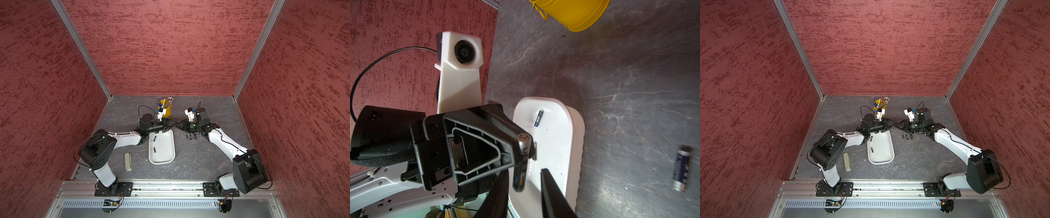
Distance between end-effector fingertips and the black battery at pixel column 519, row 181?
0.4 in.
